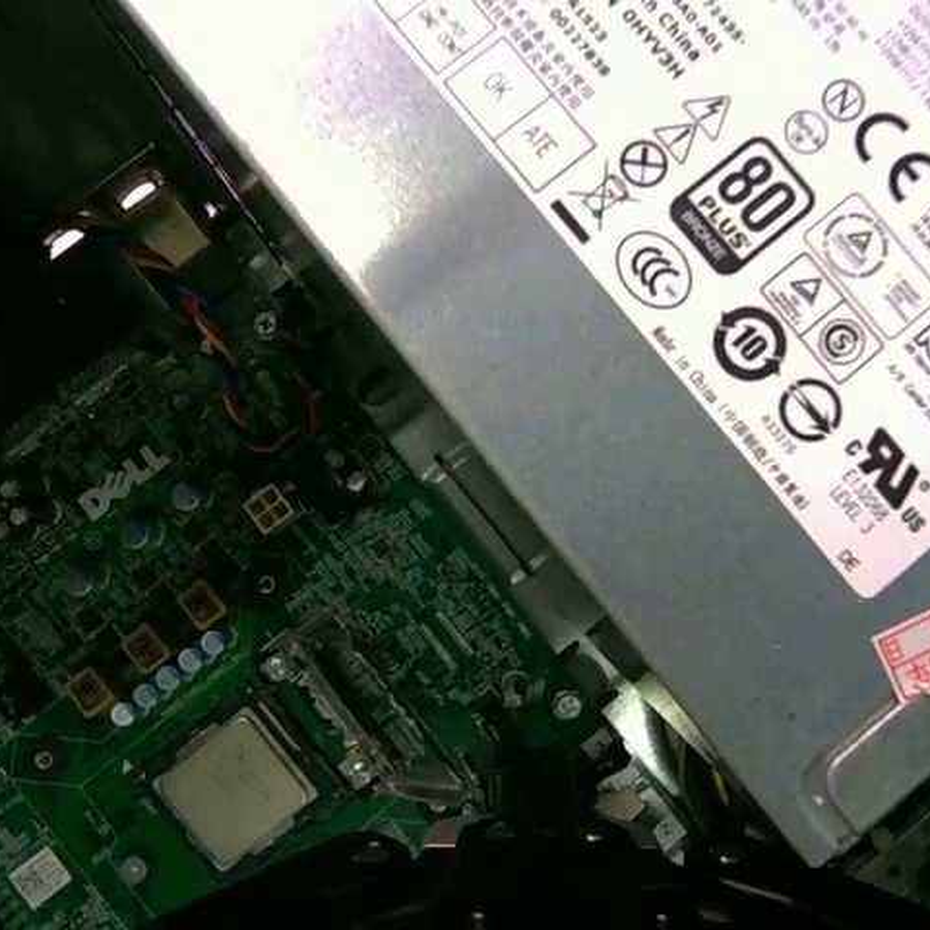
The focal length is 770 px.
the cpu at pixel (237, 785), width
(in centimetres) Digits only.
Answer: 3.3
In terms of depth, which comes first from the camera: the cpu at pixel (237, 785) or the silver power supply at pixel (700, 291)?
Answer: silver power supply
